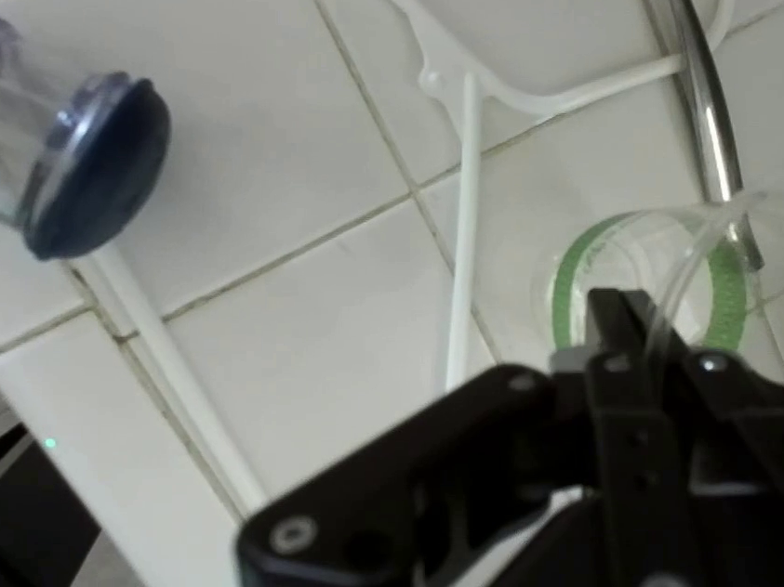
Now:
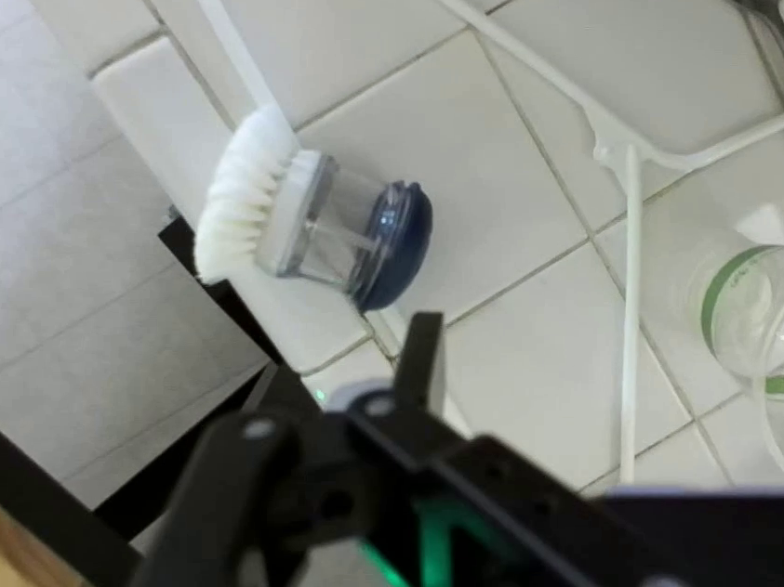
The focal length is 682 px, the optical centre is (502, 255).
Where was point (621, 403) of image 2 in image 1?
hidden
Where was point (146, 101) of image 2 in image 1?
out of view
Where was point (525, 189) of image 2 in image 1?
[326, 118]
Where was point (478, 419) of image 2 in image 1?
[247, 427]
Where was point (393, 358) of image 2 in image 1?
[124, 340]
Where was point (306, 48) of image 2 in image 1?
out of view
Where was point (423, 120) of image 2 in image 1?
[181, 6]
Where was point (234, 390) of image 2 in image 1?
hidden
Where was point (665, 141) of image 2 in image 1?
[515, 77]
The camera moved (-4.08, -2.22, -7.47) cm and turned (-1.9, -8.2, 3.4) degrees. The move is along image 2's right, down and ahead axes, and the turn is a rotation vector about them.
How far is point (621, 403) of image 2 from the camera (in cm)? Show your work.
Match in image 1: hidden, so can't triangulate
Depth by eye: about 34.4 cm
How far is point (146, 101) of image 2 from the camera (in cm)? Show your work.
Match in image 1: out of view, so can't triangulate
Depth by eye: about 28.7 cm
